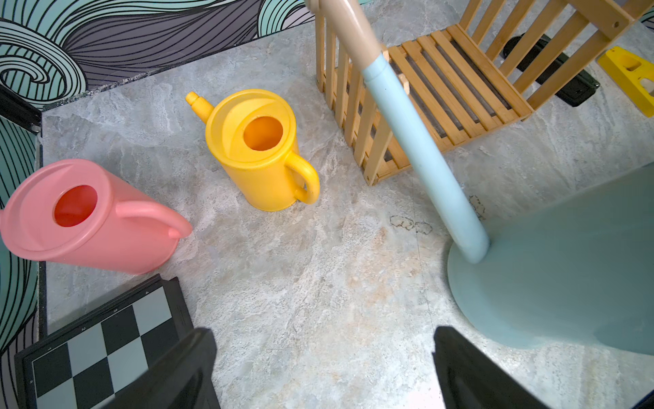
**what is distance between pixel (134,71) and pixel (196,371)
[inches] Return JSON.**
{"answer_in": 22.0}

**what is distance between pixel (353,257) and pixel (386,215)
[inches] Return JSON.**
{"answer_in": 2.9}

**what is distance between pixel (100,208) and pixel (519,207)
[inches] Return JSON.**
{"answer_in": 19.8}

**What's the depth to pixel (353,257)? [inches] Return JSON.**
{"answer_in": 12.1}

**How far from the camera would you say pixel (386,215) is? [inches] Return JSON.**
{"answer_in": 12.9}

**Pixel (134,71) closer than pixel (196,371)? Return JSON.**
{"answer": false}

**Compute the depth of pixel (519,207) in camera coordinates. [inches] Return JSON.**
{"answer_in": 13.0}

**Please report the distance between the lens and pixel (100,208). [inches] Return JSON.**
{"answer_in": 8.3}

